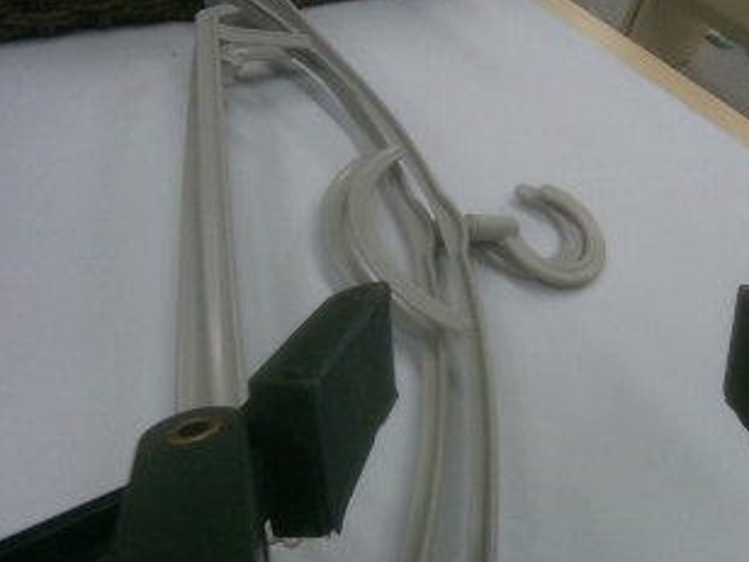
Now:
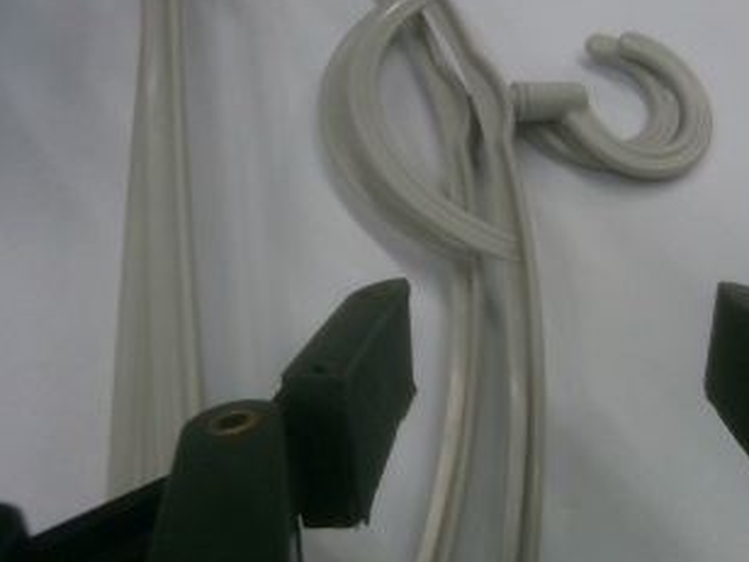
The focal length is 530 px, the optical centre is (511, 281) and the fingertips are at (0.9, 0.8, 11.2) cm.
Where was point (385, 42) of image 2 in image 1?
[376, 177]
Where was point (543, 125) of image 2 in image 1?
[487, 245]
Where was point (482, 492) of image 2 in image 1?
[449, 516]
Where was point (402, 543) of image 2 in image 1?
out of view
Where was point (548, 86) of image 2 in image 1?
[491, 217]
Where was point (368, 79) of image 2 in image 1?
[364, 200]
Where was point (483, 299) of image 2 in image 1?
[447, 368]
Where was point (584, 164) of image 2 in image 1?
[517, 274]
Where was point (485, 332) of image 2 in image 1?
[449, 394]
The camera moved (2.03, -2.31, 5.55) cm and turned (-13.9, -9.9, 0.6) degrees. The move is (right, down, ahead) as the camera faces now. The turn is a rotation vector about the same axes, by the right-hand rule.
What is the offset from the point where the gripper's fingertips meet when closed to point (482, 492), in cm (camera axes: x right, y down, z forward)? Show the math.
Same point in image 1: (449, 516)
Lens distortion: small
Corrected for the turn = (449, 516) rotated by (13.9, 9.9, -0.6) degrees = (544, 374)
Parallax in y = 374 - 492 = -118 px
Pixels from centre = 374 - 281 = 93 px
Depth = (focal length * move down - pixels from centre * move ahead) / parallax = (530 * (-2.31) - 93 * 5.55) / (-118) = (-1224.3 - 516.15) / (-118) = -1740.45 / (-118) = 14.7 cm
Right of the camera = (x - centre x) * depth / focal length = (482 - 511) * 14.7 / 530 = -0.8 cm
Down from the camera = (y - centre y) * depth / focal length = (492 - 281) * 14.7 / 530 = 5.9 cm
From the fingertips = (right, down, depth) - fingertips = (-0.8, 5.9, 14.7) - (0.9, 0.8, 11.2) = (-1.7, 5.1, 3.5) cm
Would closing now pinch that exact spot? no
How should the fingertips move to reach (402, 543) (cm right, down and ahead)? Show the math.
Same point in image 1: out of view, so can't triangulate
Depth: about 13.2 cm
Right of the camera = (x - centre x) * depth / focal length = (402 - 511) * 13.2 / 530 = -2.7 cm
Down from the camera = (y - centre y) * depth / focal length = (543 - 281) * 13.2 / 530 = 6.5 cm
From the fingertips = (right, down, depth) - fingertips = (-2.7, 6.5, 13.2) - (0.9, 0.8, 11.2) = (-3.6, 5.7, 2.0) cm
Would closing now pinch that exact spot? no
